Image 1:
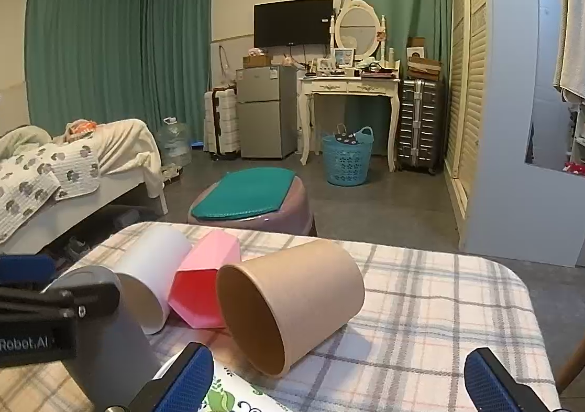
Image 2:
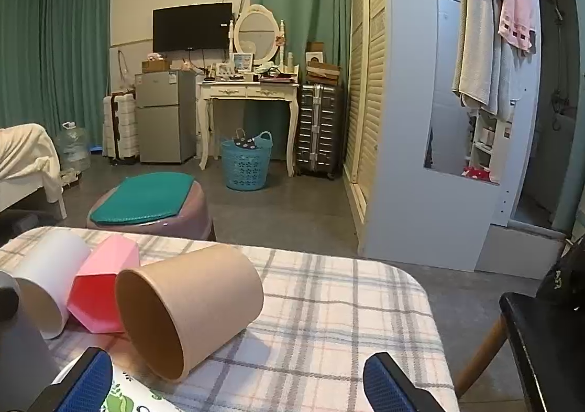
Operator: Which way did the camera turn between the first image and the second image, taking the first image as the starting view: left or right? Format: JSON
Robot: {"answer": "right"}
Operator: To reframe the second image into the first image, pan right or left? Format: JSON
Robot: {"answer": "left"}
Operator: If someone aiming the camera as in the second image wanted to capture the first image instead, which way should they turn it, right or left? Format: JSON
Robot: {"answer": "left"}
